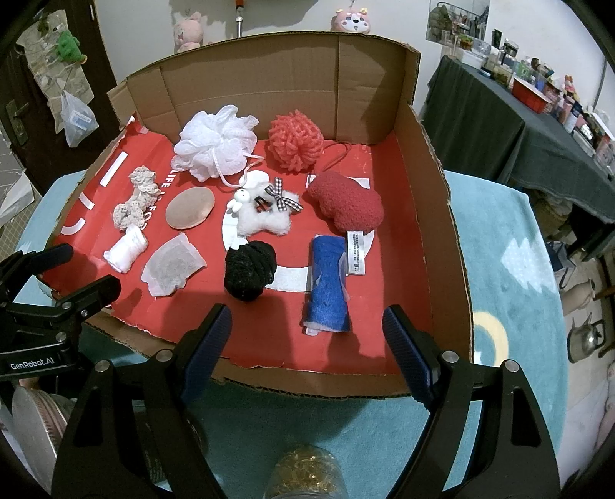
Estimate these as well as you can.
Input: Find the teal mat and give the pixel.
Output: <496, 246>
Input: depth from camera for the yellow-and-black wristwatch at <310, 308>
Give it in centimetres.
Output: I don't see a yellow-and-black wristwatch.
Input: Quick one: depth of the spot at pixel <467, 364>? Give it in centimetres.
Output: The camera is 6.1 centimeters from the spot at pixel <467, 364>.
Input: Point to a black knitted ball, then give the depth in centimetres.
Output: <250, 271>, 15.4 centimeters
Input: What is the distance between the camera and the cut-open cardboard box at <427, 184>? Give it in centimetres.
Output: It's 15.1 centimeters away.
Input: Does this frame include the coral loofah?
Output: yes
